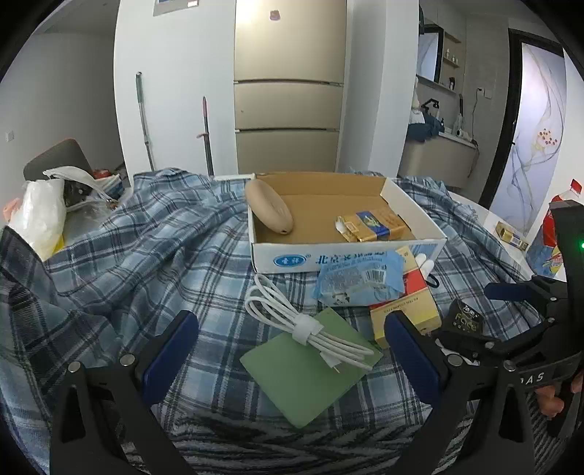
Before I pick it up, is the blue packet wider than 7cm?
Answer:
Nope
